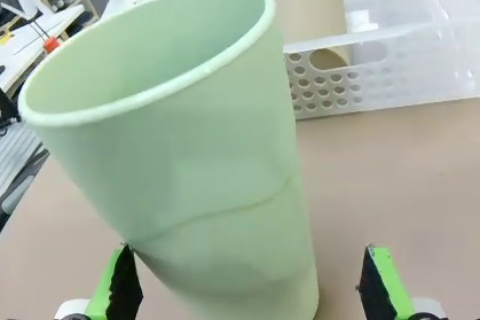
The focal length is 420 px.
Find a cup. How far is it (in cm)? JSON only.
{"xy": [160, 108], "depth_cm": 8.2}
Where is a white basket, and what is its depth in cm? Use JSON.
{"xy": [421, 40], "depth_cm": 24.7}
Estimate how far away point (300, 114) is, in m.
0.320
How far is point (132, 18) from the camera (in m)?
0.132
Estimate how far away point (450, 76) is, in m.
0.266
